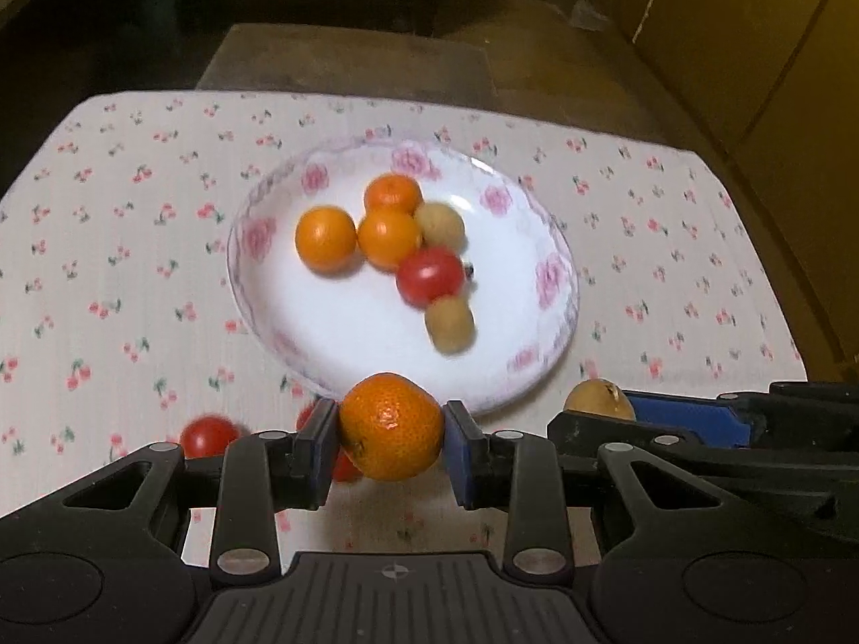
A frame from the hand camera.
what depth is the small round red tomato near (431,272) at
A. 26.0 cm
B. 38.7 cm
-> A.
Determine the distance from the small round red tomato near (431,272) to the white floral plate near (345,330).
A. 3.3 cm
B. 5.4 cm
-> B.
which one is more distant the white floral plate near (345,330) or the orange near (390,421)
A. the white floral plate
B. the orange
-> A.
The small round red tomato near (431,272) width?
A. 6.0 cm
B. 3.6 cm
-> B.
